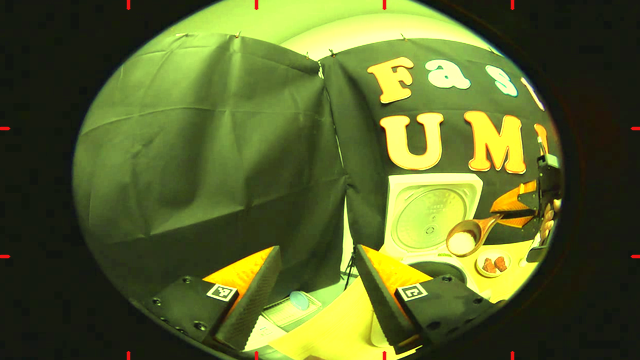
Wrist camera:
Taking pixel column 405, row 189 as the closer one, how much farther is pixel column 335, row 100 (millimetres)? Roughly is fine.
Depth difference is 679 mm.
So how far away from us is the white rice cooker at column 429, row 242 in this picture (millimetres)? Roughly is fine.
About 346 mm from the camera.
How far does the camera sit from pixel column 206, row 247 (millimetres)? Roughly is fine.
Pixel column 206, row 247 sits about 398 mm away.
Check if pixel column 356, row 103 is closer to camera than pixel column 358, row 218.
yes
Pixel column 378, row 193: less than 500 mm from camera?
no
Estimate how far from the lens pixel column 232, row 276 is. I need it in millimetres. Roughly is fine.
81 mm or so.
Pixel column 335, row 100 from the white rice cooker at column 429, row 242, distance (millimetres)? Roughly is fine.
I'd say 1052 mm.
